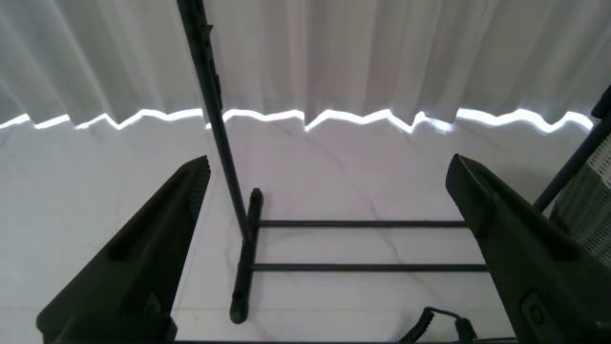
What depth does the camera see the point at (x=144, y=193) at?
=> 3.4 feet
the depth at the point at (x=578, y=96)?
=> 4.1 feet
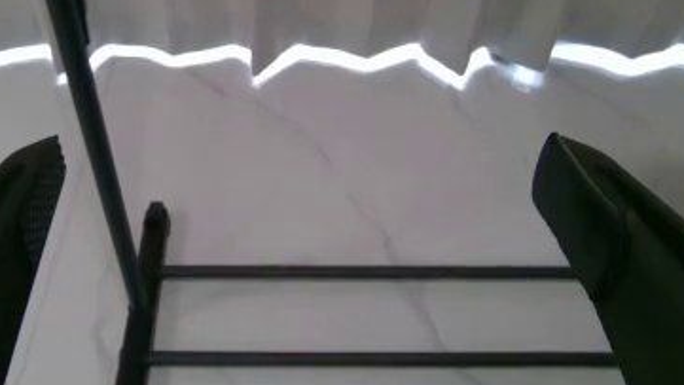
What depth does the camera see the point at (x=548, y=357) at?
=> 2.9 feet
the depth at the point at (x=345, y=42)?
=> 4.3 feet
